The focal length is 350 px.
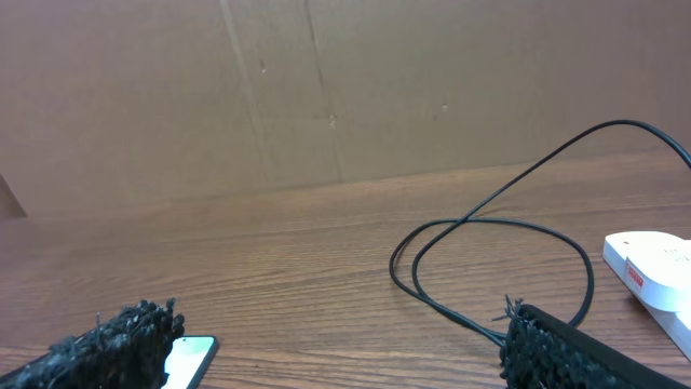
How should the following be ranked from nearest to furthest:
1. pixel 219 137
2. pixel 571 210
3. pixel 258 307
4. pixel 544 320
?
pixel 544 320
pixel 258 307
pixel 571 210
pixel 219 137

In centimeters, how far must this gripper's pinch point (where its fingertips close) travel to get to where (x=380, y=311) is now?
26.9

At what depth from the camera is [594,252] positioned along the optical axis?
360 millimetres

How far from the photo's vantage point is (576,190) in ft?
1.54

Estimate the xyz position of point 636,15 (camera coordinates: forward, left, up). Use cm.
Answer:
(46.9, -39.7, 24.0)

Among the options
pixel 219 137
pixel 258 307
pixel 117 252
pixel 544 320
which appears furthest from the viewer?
pixel 219 137

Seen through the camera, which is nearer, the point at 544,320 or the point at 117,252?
the point at 544,320

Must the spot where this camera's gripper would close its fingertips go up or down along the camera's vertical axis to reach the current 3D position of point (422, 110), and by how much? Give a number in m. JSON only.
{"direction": "up", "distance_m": 0.171}

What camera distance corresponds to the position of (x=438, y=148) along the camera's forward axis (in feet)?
1.96

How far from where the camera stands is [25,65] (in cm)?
69.5

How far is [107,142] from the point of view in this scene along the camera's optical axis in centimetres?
73.2

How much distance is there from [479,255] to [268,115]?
0.43 meters

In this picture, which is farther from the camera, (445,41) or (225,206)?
(225,206)

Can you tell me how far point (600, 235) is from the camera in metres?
0.38

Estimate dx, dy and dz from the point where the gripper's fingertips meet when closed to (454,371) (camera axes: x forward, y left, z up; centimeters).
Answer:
(18.0, -8.8, -10.6)

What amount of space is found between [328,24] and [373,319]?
0.45m

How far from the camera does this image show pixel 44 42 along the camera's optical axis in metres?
0.67

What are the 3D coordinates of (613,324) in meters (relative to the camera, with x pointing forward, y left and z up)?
(0.281, -0.220, -0.107)

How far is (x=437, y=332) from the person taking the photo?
31.1cm

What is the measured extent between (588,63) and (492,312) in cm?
41.4

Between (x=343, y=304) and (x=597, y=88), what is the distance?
48.6cm

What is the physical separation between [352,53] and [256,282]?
381mm

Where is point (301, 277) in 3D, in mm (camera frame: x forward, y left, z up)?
(423, 49, -101)

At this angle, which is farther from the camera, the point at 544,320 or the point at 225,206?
the point at 225,206

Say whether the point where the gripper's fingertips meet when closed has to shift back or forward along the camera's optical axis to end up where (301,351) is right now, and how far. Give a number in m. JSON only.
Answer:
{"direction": "forward", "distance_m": 0.228}

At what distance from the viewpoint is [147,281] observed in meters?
0.49

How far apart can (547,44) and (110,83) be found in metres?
0.77
